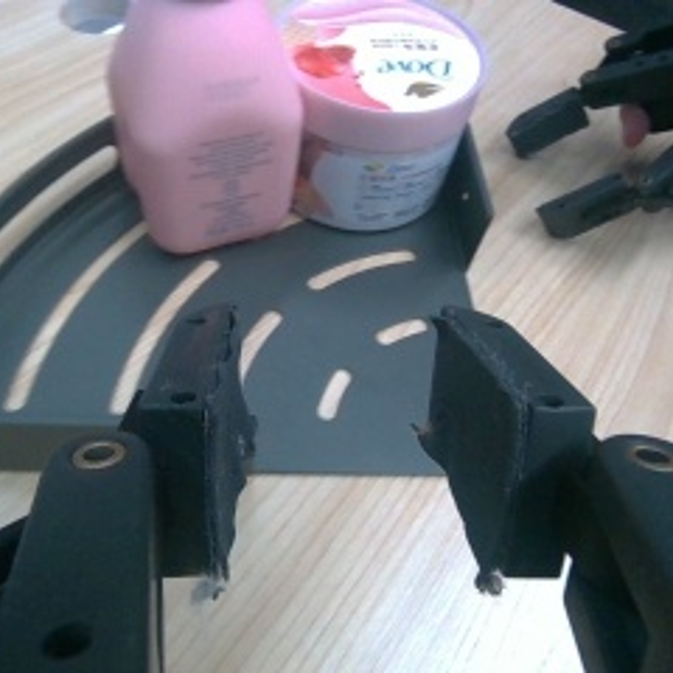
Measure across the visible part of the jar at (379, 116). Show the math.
Real size ≈ 6.9 cm
Opposite edges: (304, 116), (466, 116)
Apparent size = 466 − 304 = 162 px
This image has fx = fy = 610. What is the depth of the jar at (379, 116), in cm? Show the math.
Distance from the camera = focal length × real size ÷ apparent size = 610 × 6.9 ÷ 162 = 26.0 cm
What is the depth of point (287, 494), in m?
0.225
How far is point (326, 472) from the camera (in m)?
0.230
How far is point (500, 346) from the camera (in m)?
0.091
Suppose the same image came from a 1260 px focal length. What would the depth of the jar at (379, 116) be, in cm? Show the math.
Distance from the camera = focal length × real size ÷ apparent size = 1260 × 6.9 ÷ 162 = 53.7 cm
